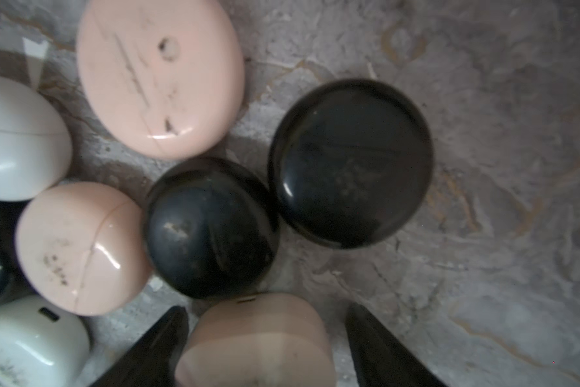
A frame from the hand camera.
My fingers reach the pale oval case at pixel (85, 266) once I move 6.5 centimetres to the left, 3.2 centimetres up and 0.5 centimetres back.
